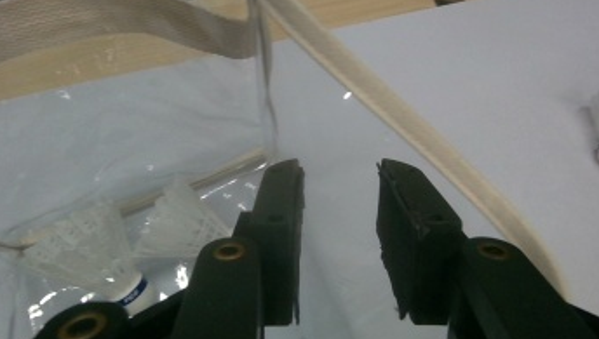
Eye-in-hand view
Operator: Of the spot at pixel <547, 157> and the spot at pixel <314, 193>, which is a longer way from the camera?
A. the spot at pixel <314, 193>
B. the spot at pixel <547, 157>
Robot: B. the spot at pixel <547, 157>
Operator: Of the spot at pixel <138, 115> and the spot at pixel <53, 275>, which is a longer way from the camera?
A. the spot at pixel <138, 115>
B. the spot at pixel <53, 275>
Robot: A. the spot at pixel <138, 115>
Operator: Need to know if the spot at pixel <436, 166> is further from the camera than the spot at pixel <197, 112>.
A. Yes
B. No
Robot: B. No
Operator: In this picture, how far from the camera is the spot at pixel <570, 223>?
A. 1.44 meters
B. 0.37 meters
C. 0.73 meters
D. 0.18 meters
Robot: B. 0.37 meters
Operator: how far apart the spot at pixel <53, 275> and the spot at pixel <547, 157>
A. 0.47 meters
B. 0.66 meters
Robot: A. 0.47 meters
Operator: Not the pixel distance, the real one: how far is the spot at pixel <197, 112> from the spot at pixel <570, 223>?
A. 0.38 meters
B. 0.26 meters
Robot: A. 0.38 meters
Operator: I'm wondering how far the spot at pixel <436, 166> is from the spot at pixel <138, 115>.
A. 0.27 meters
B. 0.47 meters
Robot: A. 0.27 meters
